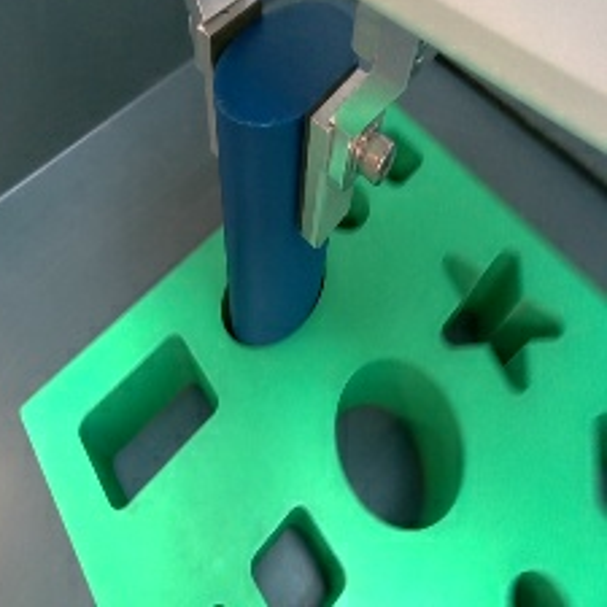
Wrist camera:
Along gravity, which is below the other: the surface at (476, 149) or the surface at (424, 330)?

The surface at (476, 149).

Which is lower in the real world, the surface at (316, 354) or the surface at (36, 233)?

The surface at (36, 233).

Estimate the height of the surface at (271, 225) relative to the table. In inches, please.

4.4 inches.

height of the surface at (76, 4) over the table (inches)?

2.6 inches.

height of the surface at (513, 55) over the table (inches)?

7.2 inches.

